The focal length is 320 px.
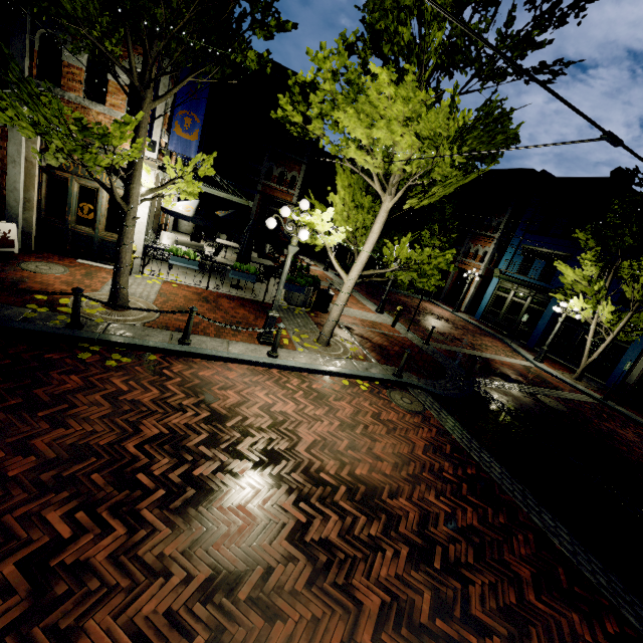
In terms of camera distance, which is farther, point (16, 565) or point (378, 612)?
point (378, 612)

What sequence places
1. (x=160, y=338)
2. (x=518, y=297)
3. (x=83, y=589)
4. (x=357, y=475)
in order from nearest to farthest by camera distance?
(x=83, y=589) < (x=357, y=475) < (x=160, y=338) < (x=518, y=297)

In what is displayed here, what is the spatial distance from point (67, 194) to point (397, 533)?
37.8 feet

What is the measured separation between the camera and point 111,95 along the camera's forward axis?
853 centimetres

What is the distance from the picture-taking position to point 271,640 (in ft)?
9.39

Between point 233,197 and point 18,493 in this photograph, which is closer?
point 18,493

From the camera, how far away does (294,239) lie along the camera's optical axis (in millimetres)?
7648

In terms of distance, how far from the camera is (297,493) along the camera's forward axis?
14.6 ft

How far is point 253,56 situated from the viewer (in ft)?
19.4

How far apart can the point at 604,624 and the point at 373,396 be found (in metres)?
4.89

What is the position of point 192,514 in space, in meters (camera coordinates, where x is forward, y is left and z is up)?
(3.70, 1.48, -2.22)

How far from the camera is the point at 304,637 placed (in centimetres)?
296

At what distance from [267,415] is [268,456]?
3.34 feet

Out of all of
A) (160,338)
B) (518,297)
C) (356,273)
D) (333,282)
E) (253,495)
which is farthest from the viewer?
(518,297)

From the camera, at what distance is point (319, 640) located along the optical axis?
2.97m

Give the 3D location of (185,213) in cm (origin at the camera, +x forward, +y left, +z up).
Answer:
(1191, 504, 400)

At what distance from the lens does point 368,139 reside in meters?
6.59

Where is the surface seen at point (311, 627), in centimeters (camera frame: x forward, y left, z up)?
(305, 9, -290)

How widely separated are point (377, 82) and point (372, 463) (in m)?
6.43

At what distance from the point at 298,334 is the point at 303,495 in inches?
227

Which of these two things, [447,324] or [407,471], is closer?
[407,471]

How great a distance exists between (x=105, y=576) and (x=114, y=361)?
3.84 m

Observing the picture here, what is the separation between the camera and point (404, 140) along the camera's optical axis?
20.6 feet
